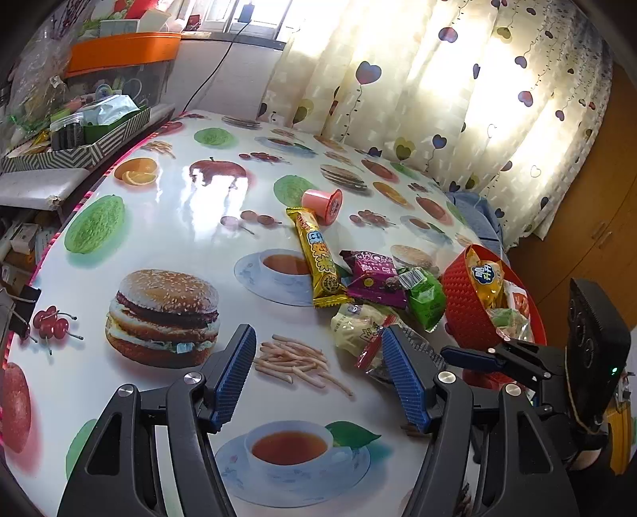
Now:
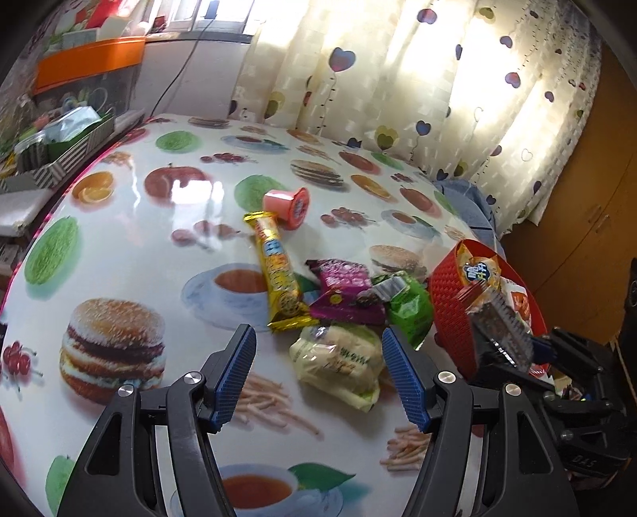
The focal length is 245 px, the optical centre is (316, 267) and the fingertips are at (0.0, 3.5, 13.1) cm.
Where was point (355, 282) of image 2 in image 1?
[384, 270]
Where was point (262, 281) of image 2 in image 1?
[304, 265]
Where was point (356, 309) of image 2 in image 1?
[384, 292]
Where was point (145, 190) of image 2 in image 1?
[189, 179]
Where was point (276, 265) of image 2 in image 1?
[319, 252]
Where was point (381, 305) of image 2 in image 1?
[403, 292]
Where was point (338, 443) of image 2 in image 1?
[368, 404]
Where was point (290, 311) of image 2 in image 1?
[332, 290]
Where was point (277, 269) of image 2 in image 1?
[320, 255]
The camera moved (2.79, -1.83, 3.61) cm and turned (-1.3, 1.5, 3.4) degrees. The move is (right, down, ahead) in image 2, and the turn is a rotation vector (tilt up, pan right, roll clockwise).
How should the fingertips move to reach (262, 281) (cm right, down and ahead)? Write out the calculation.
Same point in image 1: (304, 265)
Lens distortion: small
With the camera's turn undone = (304, 265) rotated by (1.3, -1.5, -3.4) degrees = (297, 260)
Disparity in x = 297 - 262 = 35 px
Pixels from centre = 297 - 316 = -19 px
Depth = (focal length * move right - pixels from centre * move ahead) / disparity = (245 * 2.79 - (-19) * 3.61) / 35 = (683.55 - (-68.59)) / 35 = 752.14 / 35 = 21.5 cm
Right of the camera ~ -4.9 cm
Down from the camera ~ 1.3 cm
From the fingertips = (right, down, depth) - fingertips = (-4.9, 1.3, 21.5) - (0.0, 3.5, 13.1) = (-4.9, -2.2, 8.4) cm
Between the fingers? no
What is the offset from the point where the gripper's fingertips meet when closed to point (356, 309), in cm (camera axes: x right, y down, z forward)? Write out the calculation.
Same point in image 1: (384, 292)
Lens distortion: small
With the camera's turn undone = (384, 292) rotated by (1.3, -1.5, -3.4) degrees = (378, 282)
Disparity in y = 282 - 309 = -27 px
Pixels from centre = 282 - 267 = 15 px
Depth = (focal length * move down - pixels from centre * move ahead) / disparity = (245 * (-1.83) - 15 * 3.61) / (-27) = (-448.35 - 54.15) / (-27) = -502.5 / (-27) = 18.6 cm
Right of the camera = (x - centre x) * depth / focal length = (356 - 316) * 18.6 / 245 = 3.0 cm
Down from the camera = (y - centre y) * depth / focal length = (309 - 267) * 18.6 / 245 = 3.2 cm
From the fingertips = (right, down, depth) - fingertips = (3.0, 3.2, 18.6) - (0.0, 3.5, 13.1) = (3.0, -0.3, 5.5) cm
Between the fingers? no
